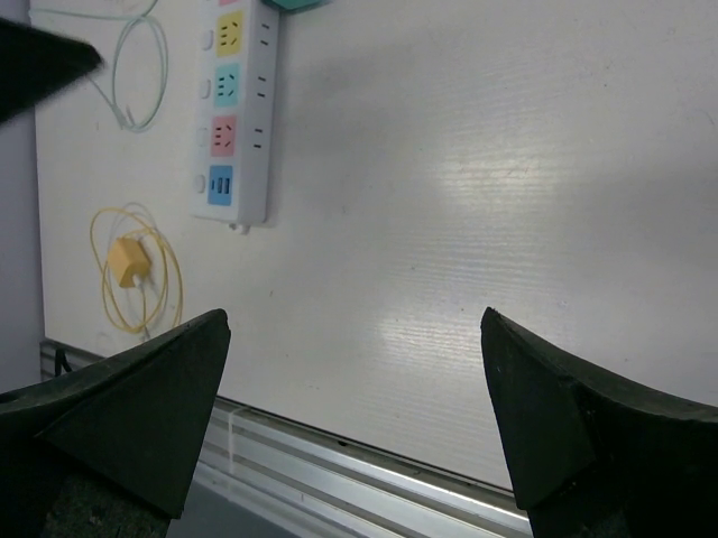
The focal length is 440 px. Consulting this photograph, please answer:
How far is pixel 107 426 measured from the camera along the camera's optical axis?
82 mm

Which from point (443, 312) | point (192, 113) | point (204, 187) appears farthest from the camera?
point (192, 113)

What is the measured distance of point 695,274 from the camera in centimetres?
21.3

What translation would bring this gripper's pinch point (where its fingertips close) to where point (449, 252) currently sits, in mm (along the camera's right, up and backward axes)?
(59, 28, -140)

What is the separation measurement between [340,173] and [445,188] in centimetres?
9.1

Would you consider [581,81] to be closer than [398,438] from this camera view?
Yes

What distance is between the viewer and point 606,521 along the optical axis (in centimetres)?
7.2

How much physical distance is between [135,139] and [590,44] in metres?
0.492

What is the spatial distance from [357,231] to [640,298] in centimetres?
18.8

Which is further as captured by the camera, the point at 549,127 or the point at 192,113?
the point at 192,113

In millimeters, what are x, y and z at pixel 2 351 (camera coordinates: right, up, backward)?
(-578, -134, -689)

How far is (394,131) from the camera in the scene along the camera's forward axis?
0.310m

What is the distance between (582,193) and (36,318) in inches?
32.88

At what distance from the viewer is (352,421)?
34.5 cm

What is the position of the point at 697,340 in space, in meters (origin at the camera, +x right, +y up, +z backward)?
(0.162, -0.036, -0.213)

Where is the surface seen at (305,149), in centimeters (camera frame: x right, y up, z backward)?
(-5.1, 9.6, -36.0)

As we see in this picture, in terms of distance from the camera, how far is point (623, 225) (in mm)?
230

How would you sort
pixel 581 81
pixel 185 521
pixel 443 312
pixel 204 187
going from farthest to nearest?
pixel 185 521 > pixel 204 187 > pixel 443 312 > pixel 581 81

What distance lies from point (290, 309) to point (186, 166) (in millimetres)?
206

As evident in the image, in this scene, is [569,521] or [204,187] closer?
[569,521]

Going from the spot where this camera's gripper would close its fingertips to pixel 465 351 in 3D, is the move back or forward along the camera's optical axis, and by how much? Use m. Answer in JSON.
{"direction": "forward", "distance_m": 0.137}

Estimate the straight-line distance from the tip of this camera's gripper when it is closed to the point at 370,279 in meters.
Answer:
0.179

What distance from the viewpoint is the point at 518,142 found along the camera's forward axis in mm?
260

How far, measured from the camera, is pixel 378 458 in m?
0.333

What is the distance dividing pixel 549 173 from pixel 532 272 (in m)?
0.058

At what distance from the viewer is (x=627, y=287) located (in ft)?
0.755

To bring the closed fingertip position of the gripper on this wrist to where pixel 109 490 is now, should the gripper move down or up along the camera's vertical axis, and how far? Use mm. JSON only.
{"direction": "down", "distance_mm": 24}
